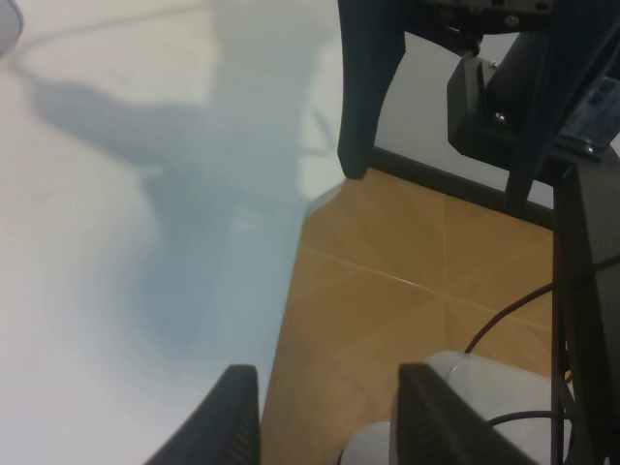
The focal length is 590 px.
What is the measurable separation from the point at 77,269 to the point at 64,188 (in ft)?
0.16

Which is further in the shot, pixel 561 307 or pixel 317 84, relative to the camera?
pixel 317 84

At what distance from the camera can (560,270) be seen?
29.5cm

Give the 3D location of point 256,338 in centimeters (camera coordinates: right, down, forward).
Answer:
(-2.5, 5.1, 27.8)

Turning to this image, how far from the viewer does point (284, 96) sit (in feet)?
1.26

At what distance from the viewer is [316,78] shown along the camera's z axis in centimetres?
40.6

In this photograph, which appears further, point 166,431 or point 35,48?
point 35,48

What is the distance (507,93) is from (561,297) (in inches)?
4.46

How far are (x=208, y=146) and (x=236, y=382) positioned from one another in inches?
9.82

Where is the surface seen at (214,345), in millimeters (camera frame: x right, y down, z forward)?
(-43, 53, 270)

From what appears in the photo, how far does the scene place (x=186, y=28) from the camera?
395 millimetres

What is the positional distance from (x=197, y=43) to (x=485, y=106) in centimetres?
18.9

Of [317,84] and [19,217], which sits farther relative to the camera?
[317,84]

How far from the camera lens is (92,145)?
1.032 feet

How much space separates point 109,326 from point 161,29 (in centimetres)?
21.5

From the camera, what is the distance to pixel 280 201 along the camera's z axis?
332 mm

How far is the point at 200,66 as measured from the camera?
1.240 feet

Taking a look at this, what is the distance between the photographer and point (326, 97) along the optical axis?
39.8 cm

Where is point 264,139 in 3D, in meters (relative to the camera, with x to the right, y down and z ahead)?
(-0.027, -0.055, 0.357)

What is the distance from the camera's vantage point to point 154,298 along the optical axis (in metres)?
0.27

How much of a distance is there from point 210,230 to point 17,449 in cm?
13.1
